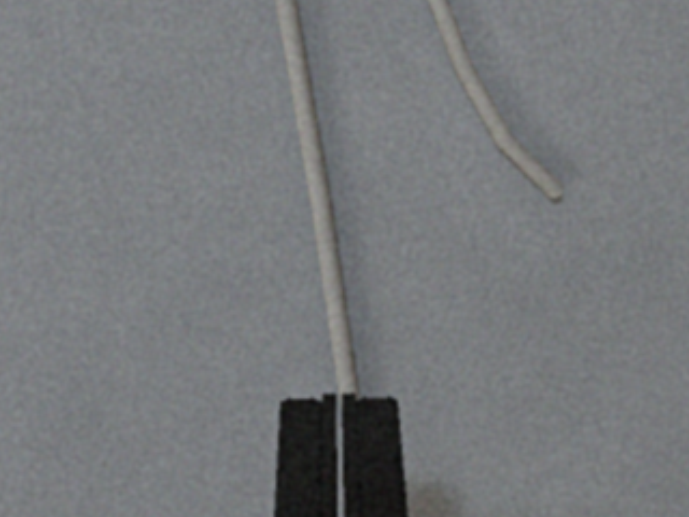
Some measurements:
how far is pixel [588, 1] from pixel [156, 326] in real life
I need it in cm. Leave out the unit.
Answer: 13.2
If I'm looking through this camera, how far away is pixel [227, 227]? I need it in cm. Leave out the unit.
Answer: 19.8
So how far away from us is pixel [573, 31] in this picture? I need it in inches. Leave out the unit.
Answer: 8.6
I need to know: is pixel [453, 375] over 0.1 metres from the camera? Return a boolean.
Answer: True
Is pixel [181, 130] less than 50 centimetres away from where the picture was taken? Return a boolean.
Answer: True
